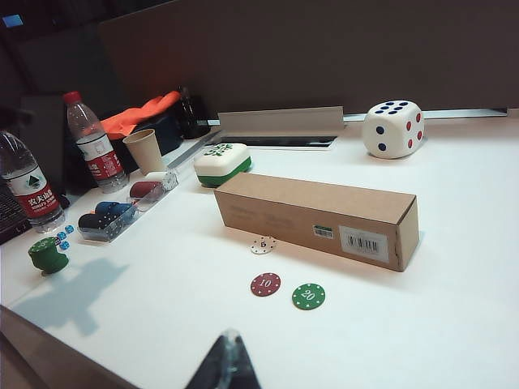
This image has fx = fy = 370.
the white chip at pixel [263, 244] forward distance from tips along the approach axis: 13.9 inches
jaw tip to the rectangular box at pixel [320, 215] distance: 14.6 inches
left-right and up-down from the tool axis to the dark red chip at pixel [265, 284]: 0.2 inches right, 10.1 inches down
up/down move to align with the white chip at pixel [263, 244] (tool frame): 10.2 inches down
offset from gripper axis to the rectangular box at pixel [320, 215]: 2.9 inches right, 7.2 inches down
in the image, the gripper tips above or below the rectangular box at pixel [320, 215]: below
